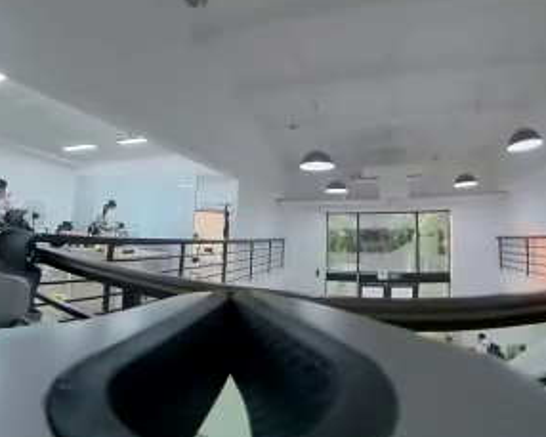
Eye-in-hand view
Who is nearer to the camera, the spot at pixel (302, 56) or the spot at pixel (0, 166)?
The spot at pixel (302, 56)
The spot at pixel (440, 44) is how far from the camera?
3.14 m
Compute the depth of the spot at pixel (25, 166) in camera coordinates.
5.27 m
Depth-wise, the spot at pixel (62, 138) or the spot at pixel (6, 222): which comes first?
The spot at pixel (6, 222)
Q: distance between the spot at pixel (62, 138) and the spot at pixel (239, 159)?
4.33 m
